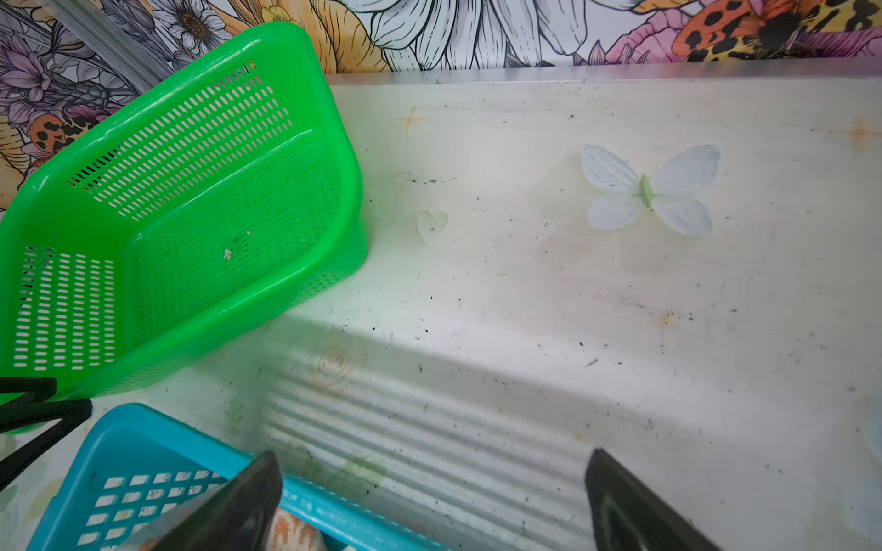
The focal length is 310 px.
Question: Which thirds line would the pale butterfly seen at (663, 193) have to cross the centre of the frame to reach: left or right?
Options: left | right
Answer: left

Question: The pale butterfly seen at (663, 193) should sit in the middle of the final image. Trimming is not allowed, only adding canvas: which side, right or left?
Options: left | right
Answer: right

